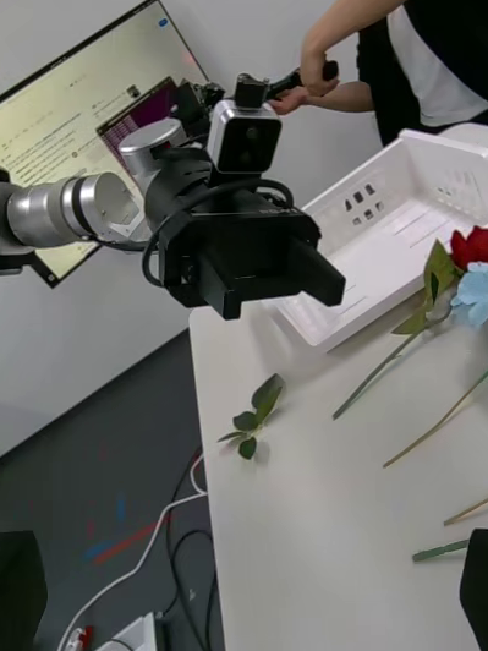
Operator: From this vantage point, how far off is pixel (259, 323)?
Robot: 2.9 feet
Operator: Which would the camera see as farther away: pixel (346, 129) or pixel (399, 587)?
Robot: pixel (346, 129)
Operator: Determine whether pixel (6, 450) or pixel (371, 404) is closer to the camera.
Robot: pixel (371, 404)
Operator: Could you estimate how far pixel (51, 639) is from the camera?
Robot: 5.7 feet
Operator: Tell me the distance from the viewpoint to pixel (111, 10).
Robot: 6.6 feet
Operator: Please give distance of pixel (346, 129) from pixel (371, 404).
Robot: 7.2 feet
